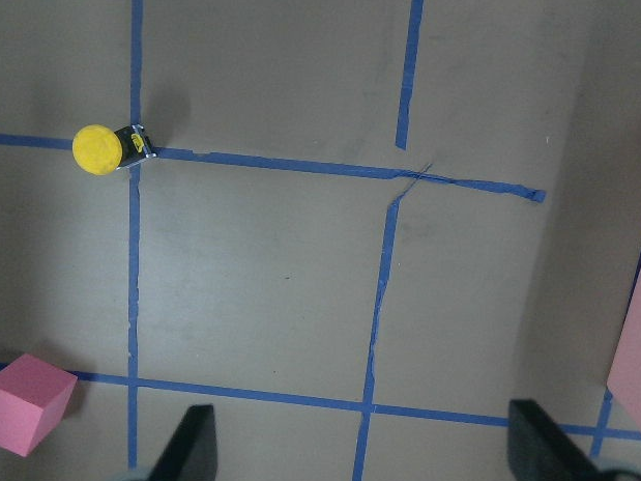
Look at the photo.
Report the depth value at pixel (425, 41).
I'd say 414mm.
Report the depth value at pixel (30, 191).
I'd say 459mm.
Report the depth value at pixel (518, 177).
I'd say 433mm.
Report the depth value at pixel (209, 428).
I'd say 139mm.
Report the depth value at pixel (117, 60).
I'd say 431mm.
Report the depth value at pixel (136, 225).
I'd say 460mm.
